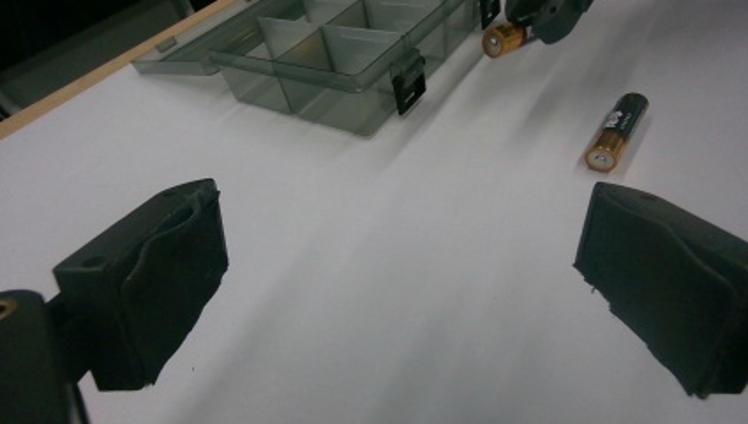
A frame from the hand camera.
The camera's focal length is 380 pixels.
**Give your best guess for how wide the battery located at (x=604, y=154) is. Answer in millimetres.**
14mm

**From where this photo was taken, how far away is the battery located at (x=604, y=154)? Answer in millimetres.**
176mm

